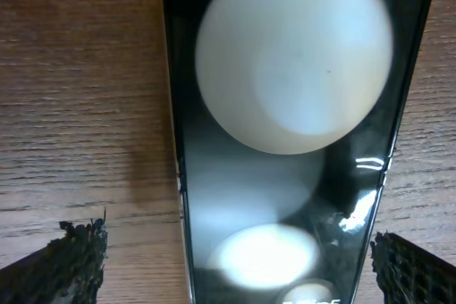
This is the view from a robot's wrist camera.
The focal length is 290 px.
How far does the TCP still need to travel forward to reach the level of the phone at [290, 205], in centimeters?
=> 1.4
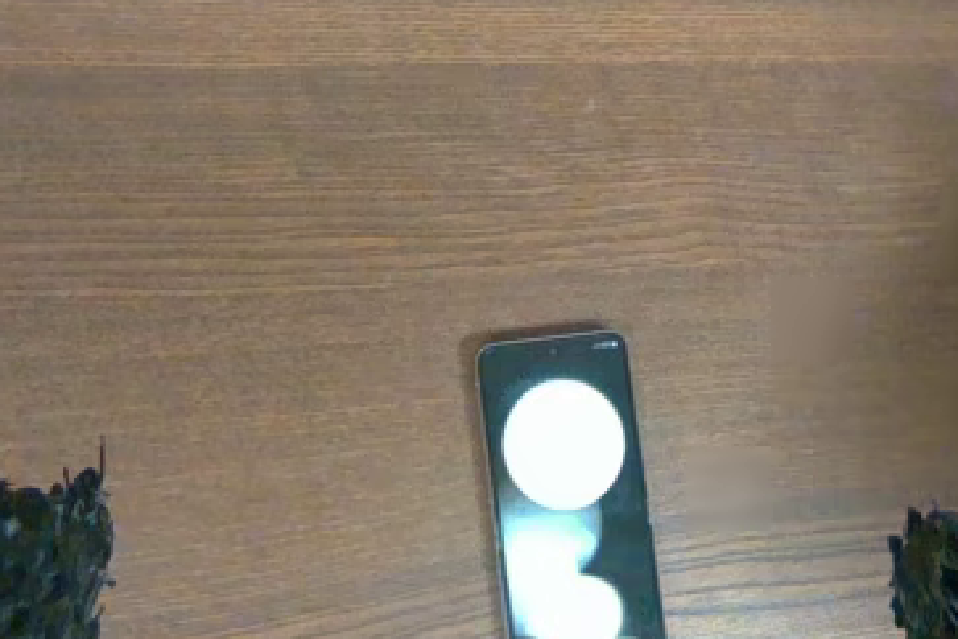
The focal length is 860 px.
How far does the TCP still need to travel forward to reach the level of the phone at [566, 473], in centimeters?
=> 22.9
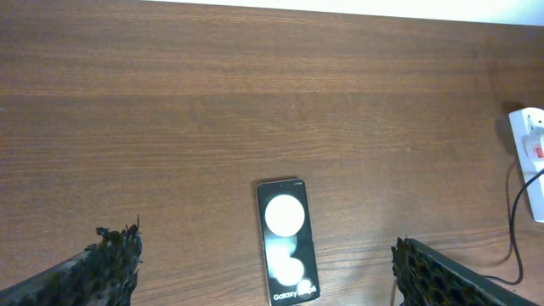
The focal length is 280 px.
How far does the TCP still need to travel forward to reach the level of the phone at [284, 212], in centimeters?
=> 23.9
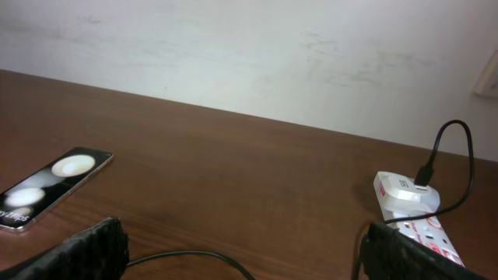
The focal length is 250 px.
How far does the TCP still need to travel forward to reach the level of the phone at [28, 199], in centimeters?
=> 18.1
